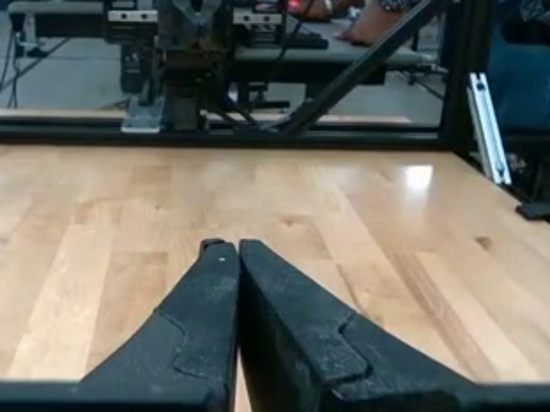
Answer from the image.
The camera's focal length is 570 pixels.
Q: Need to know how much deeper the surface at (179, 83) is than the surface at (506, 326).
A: The surface at (179, 83) is farther by 29.6 cm.
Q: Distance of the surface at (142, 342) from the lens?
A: That's 6.7 cm.
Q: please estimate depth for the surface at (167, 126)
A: Approximately 75.2 cm.
